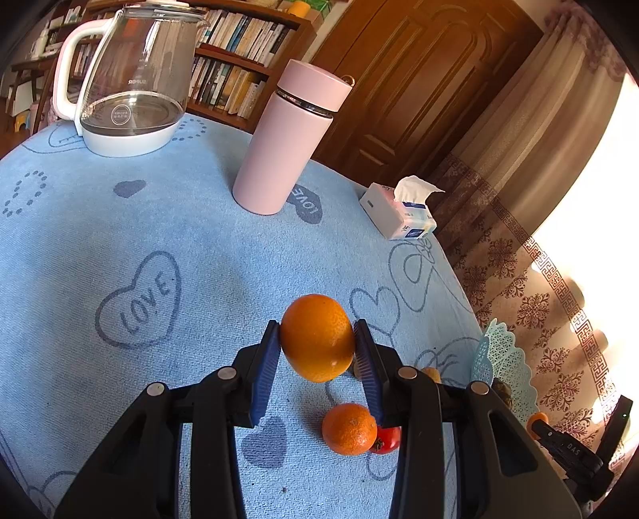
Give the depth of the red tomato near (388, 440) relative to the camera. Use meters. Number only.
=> 0.137
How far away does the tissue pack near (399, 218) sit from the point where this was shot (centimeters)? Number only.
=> 35.1
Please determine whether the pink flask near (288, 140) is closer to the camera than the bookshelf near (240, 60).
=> Yes
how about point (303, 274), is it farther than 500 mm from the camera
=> No
